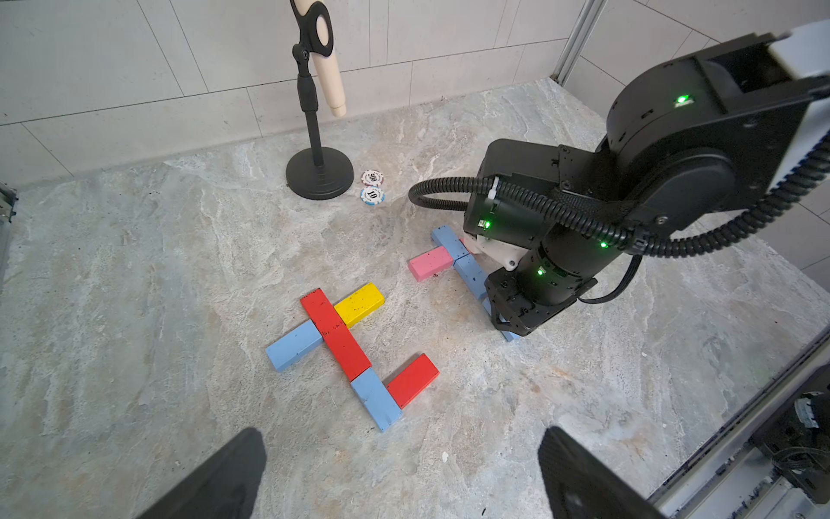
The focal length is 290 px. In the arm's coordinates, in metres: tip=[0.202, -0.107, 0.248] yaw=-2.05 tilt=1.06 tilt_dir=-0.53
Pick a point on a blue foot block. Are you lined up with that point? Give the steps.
Blue foot block: pixel (445, 238)
Spot straight below the gripper: (381, 466)
Offset right in the image ≈ 0.087 m
Offset up in the image ≈ 0.275 m
Image right, in the arm's axes = (cos(yaw), sin(yaw)) = (cos(-2.05), sin(-2.05)) = (-0.461, -0.887)
Image up, in the arm's axes = (-sin(yaw), cos(yaw)) = (0.887, -0.461)
Move = offset right × image right + offset up × image up = 0.087 × (-0.461, -0.887) + 0.275 × (0.887, -0.461) = (0.204, -0.204) m
New position = tip + move = (0.202, -0.107) + (0.204, -0.204) = (0.406, -0.311) m
Length of the move = √(0.204² + (-0.204)²) = 0.288 m
Lined up (within 0.02 m)? 0.288 ≥ 0.02, so no
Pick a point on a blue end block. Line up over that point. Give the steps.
Blue end block: pixel (373, 393)
Spot straight below the gripper: (381, 466)
Offset right in the image ≈ -0.012 m
Offset up in the image ≈ 0.064 m
Image right, in the arm's axes = (cos(yaw), sin(yaw)) = (cos(-2.05), sin(-2.05)) = (-0.461, -0.887)
Image up, in the arm's axes = (-sin(yaw), cos(yaw)) = (0.887, -0.461)
Move = offset right × image right + offset up × image up = -0.012 × (-0.461, -0.887) + 0.064 × (0.887, -0.461) = (0.062, -0.019) m
New position = tip + move = (0.202, -0.107) + (0.062, -0.019) = (0.264, -0.126) m
Length of the move = √(0.062² + (-0.019)²) = 0.065 m
Lined up to begin with (within 0.02 m)? 0.065 ≥ 0.02, so no
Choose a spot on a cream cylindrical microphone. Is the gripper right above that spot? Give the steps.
Cream cylindrical microphone: pixel (327, 67)
Spot straight below the gripper: (381, 466)
Offset right in the image ≈ -0.097 m
Offset up in the image ≈ 0.429 m
Image right, in the arm's axes = (cos(yaw), sin(yaw)) = (cos(-2.05), sin(-2.05)) = (-0.461, -0.887)
Image up, in the arm's axes = (-sin(yaw), cos(yaw)) = (0.887, -0.461)
Move = offset right × image right + offset up × image up = -0.097 × (-0.461, -0.887) + 0.429 × (0.887, -0.461) = (0.425, -0.112) m
New position = tip + move = (0.202, -0.107) + (0.425, -0.112) = (0.627, -0.219) m
Length of the move = √(0.425² + (-0.112)²) = 0.440 m
Lined up (within 0.02 m)? 0.440 ≥ 0.02, so no
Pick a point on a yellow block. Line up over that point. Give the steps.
Yellow block: pixel (364, 301)
Spot straight below the gripper: (381, 466)
Offset right in the image ≈ -0.029 m
Offset up in the image ≈ 0.170 m
Image right, in the arm's axes = (cos(yaw), sin(yaw)) = (cos(-2.05), sin(-2.05)) = (-0.461, -0.887)
Image up, in the arm's axes = (-sin(yaw), cos(yaw)) = (0.887, -0.461)
Move = offset right × image right + offset up × image up = -0.029 × (-0.461, -0.887) + 0.170 × (0.887, -0.461) = (0.164, -0.053) m
New position = tip + move = (0.202, -0.107) + (0.164, -0.053) = (0.366, -0.160) m
Length of the move = √(0.164² + (-0.053)²) = 0.172 m
Lined up to begin with (within 0.02 m)? 0.172 ≥ 0.02, so no
